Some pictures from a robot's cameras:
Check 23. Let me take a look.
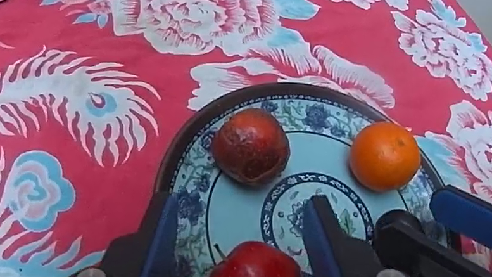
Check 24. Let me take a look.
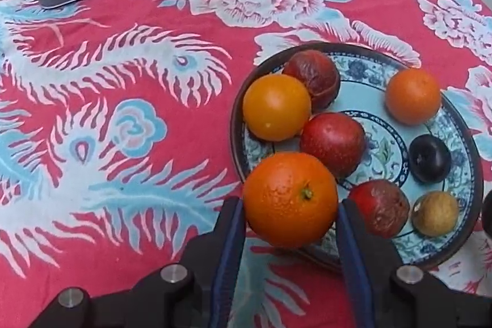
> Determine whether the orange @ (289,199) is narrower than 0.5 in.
No
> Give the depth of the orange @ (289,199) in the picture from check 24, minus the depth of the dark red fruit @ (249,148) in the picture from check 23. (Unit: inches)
-1.7 in
